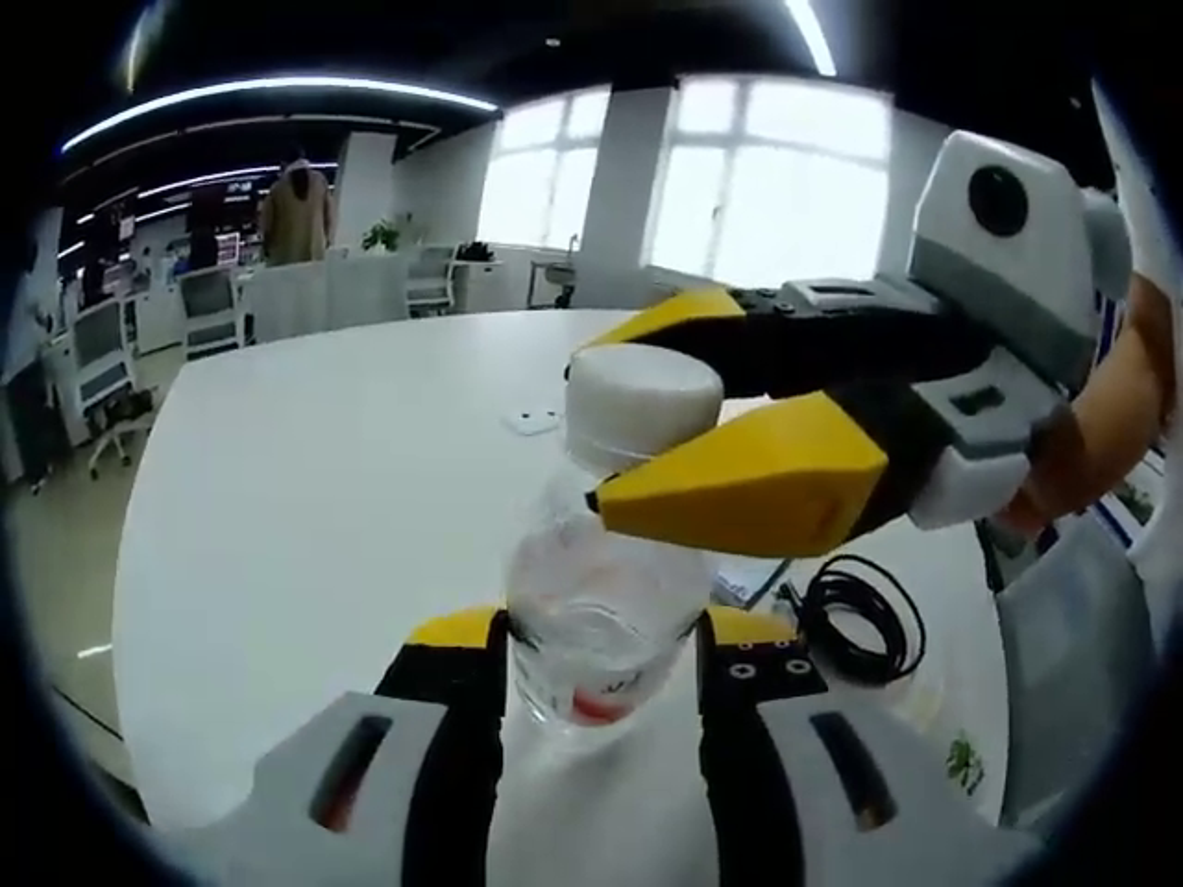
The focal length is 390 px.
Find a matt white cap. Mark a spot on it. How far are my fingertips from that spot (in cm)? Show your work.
Where the fingertips would meet: at (594, 590), depth ≈ 12.4 cm
Matt white cap: at (638, 398), depth ≈ 6.9 cm
Forward = object depth - fingertip depth = 6.9 - 12.4 = -5.5 cm
Right of the fingertips ≈ 0.9 cm
Down from the fingertips ≈ -5.8 cm
Total distance = √(forward² + right² + down²) = √((-5.5)² + 0.9² + (-5.8)²) = 8.0 cm
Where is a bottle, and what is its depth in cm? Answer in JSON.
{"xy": [605, 605], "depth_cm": 8.3}
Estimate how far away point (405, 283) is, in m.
0.93
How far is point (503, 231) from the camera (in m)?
3.74
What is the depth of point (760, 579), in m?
0.26
